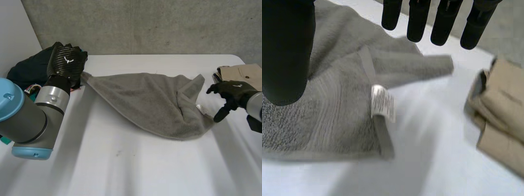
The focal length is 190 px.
Query: Work out whether point [335, 135] or the white label near [383, 102] is the more distant one.
(a) the white label near [383, 102]
(b) point [335, 135]
Result: a
Query: Give the depth of point [336, 122] relative to the camera.
(a) 8.9 inches
(b) 12.5 inches
Result: a
Query: The white label near [383, 102] is how far from point [335, 135]?
(a) 3.4 inches
(b) 4.9 inches
Result: a
